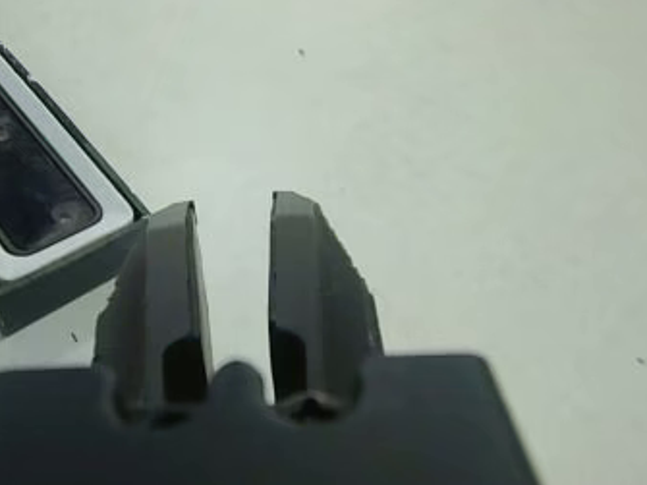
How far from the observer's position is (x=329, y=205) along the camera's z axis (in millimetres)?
221

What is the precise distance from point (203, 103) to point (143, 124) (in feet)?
0.095

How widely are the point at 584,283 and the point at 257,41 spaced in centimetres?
17.5

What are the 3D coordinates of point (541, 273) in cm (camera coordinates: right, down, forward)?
(8.2, 1.2, 23.2)

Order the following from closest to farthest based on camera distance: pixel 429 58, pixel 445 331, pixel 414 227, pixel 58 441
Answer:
pixel 58 441, pixel 445 331, pixel 414 227, pixel 429 58

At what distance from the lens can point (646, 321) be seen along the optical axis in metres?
0.233

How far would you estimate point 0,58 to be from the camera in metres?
0.183

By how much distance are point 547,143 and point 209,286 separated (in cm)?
18.4

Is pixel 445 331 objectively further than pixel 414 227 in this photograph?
No

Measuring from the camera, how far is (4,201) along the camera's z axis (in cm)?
15.3

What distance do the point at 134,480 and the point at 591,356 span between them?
199mm

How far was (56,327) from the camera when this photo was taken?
159 mm

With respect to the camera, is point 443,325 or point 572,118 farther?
point 572,118

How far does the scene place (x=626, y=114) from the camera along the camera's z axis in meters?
0.318

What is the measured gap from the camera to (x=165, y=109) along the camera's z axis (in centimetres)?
22.6

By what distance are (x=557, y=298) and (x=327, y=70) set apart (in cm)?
14.0

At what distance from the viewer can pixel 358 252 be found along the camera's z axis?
0.211m

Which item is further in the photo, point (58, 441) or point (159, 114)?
point (159, 114)

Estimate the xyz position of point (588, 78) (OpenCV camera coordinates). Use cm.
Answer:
(14.3, -9.0, 33.2)

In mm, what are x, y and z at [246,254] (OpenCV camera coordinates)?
(-27, 4, 196)

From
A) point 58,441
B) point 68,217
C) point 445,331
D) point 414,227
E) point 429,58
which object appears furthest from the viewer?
point 429,58

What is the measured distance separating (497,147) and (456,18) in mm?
104

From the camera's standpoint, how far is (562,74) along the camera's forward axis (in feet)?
1.070
